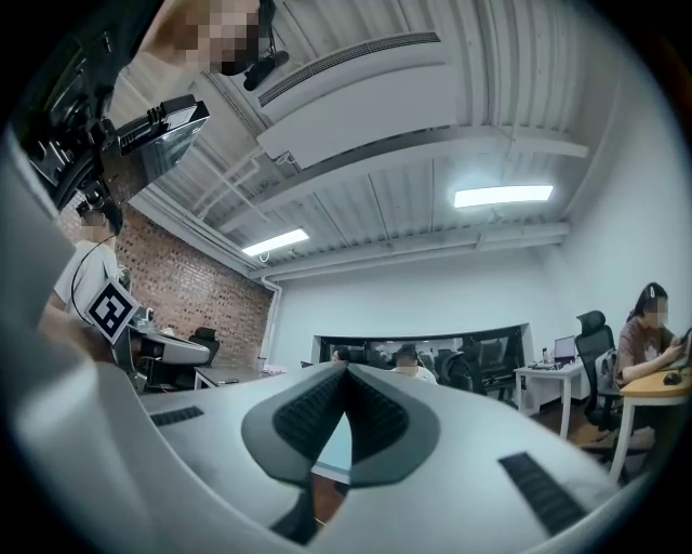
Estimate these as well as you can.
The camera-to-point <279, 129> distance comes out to one hundred one centimetres.
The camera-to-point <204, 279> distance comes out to two hundred twenty-seven centimetres.
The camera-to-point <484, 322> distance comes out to one hundred eighty-six centimetres.
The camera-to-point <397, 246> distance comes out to two hundred fourteen centimetres.
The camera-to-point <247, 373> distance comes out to one hundred thirty-eight centimetres.
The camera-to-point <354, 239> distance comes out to two hundred seventy-five centimetres.
